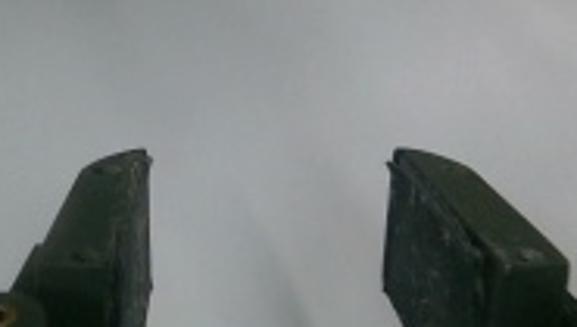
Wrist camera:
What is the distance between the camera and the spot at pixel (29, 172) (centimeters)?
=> It's 18.7 centimeters away.
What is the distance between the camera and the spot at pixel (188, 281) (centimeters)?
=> It's 16.5 centimeters away.
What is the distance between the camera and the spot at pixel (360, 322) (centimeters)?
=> It's 15.6 centimeters away.
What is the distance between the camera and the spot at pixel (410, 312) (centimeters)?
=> It's 9.7 centimeters away.
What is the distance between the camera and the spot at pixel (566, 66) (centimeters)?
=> It's 18.8 centimeters away.
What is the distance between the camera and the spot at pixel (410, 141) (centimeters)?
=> It's 18.1 centimeters away.
